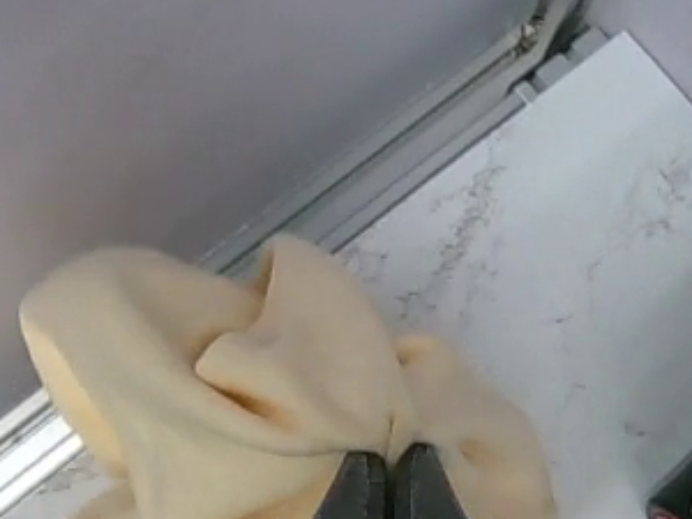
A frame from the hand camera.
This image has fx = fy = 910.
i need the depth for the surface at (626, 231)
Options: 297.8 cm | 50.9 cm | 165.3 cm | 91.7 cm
50.9 cm
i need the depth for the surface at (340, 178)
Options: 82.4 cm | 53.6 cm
53.6 cm
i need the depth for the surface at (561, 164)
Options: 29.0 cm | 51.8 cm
51.8 cm
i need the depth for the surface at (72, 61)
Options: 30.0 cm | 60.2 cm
30.0 cm
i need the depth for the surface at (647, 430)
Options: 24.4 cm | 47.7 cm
47.7 cm
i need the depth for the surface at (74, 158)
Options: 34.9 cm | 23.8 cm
34.9 cm
